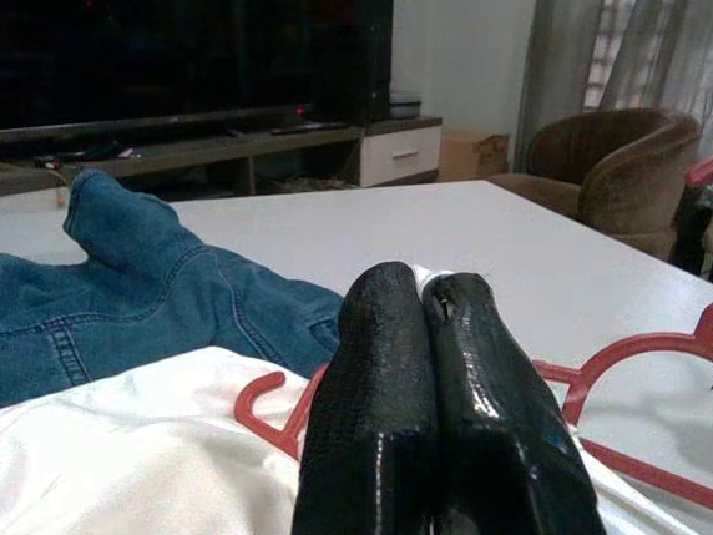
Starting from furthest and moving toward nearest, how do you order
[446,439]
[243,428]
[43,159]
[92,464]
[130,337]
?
[43,159] > [130,337] > [243,428] > [92,464] > [446,439]

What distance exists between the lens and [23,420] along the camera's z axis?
6.58 inches

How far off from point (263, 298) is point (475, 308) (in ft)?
0.997

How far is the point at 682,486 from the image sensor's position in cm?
21.4

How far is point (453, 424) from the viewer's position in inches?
2.37

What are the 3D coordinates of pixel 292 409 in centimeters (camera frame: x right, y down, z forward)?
(-3.0, 6.6, 23.4)

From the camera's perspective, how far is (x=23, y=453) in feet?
0.518

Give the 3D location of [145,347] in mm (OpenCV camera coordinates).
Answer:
(-129, 49, 311)

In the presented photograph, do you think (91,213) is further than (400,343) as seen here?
Yes

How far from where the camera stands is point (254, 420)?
22.1 centimetres

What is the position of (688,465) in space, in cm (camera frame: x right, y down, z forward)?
(16.1, 9.6, 23.8)

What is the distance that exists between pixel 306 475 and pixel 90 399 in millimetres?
158

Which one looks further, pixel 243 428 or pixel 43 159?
pixel 43 159

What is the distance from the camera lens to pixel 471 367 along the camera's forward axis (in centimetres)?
6.5

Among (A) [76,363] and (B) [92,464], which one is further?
(A) [76,363]

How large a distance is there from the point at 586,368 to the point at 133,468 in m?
0.200

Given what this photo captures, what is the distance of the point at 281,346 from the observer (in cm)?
31.7

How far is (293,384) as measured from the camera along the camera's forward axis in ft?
0.811

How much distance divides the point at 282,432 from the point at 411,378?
169mm

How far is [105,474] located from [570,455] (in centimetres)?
12.4

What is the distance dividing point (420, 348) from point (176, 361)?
19.5cm

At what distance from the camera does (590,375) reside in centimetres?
23.9

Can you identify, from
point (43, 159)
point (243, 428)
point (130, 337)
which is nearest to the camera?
point (243, 428)
